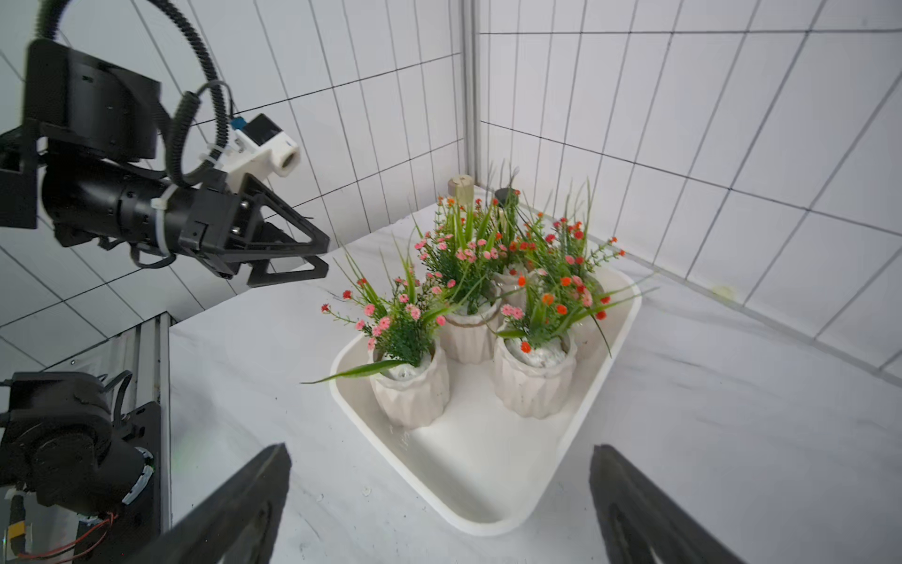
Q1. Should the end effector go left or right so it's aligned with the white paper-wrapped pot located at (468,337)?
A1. I'm going with right.

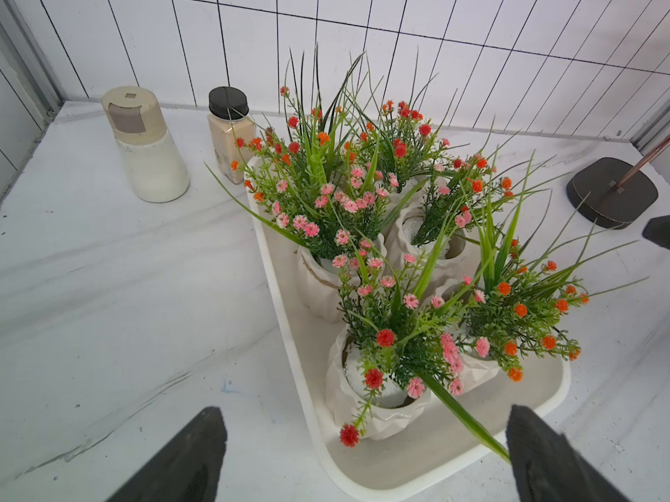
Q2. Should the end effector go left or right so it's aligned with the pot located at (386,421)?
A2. I'm going with right.

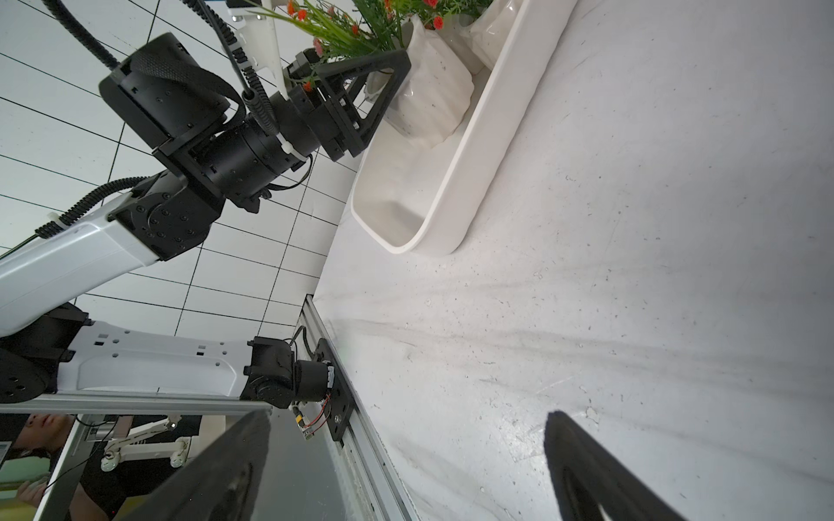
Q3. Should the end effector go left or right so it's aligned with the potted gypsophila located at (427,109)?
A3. I'm going with right.

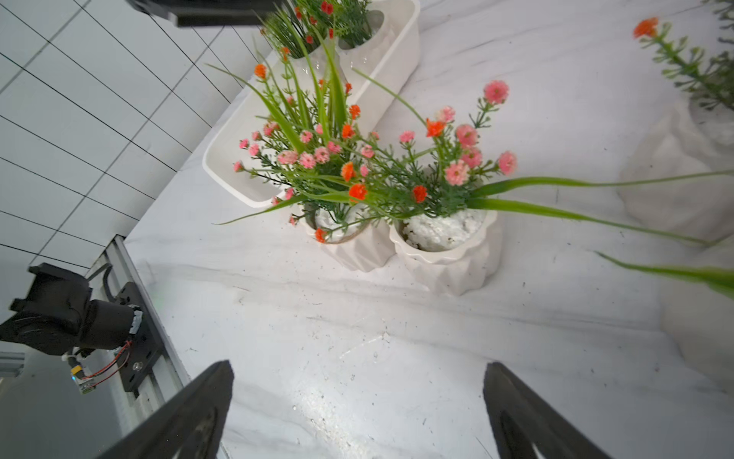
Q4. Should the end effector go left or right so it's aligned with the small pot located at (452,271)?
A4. I'm going with right.

